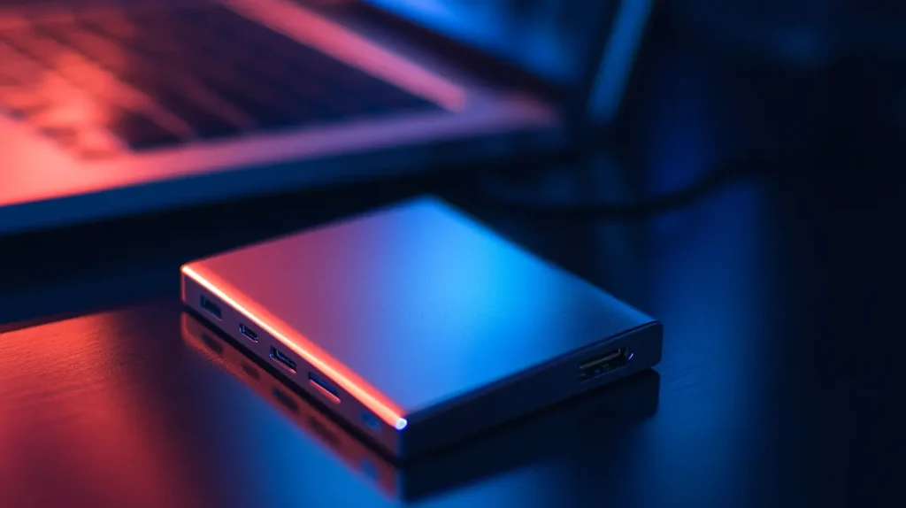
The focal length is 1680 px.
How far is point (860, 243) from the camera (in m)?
0.526
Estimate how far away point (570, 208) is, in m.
0.534
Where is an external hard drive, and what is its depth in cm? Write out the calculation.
Position in the image: (421, 321)
Endpoints: (182, 292), (656, 354)
Apparent size = sqrt((656 - 182)^2 + (354 - 292)^2) = 478 px
Real size ≈ 12.0 cm
Depth = focal length * real size / apparent size = 1680 * 12.0 / 478 = 42.2 cm
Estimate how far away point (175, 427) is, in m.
0.405
